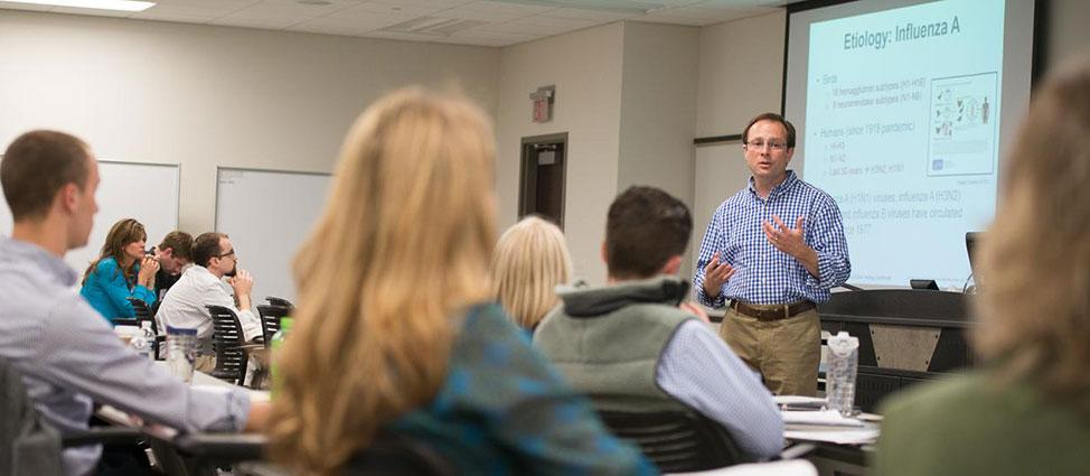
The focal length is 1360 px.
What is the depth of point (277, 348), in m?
3.24
